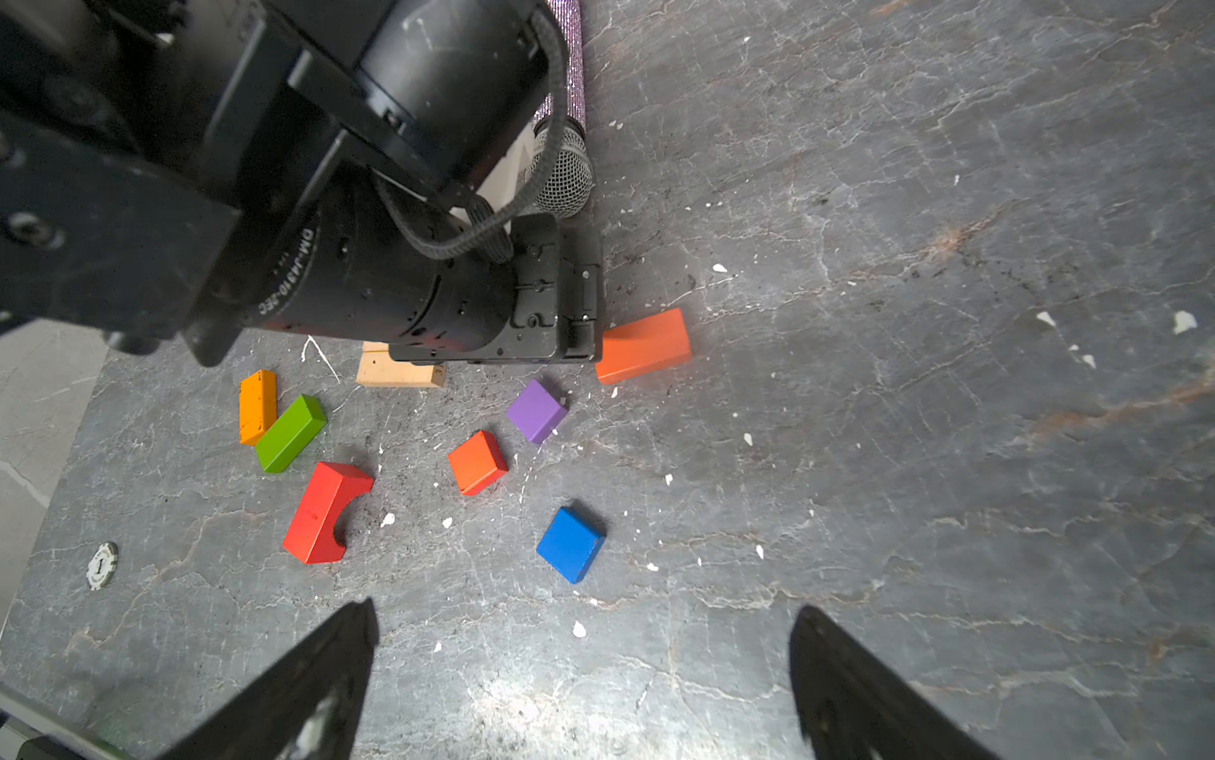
<question>If you slide a card upward over the picture from the bottom, which of the microphone or the purple cube at (533, 413) disappears sooner?</question>
<answer>the purple cube</answer>
<question>Suppose you tipped the photo onto its side so its top edge faced right. Which of the microphone or the blue cube at (571, 542) would sit nearer the left edge?</question>
<answer>the blue cube</answer>
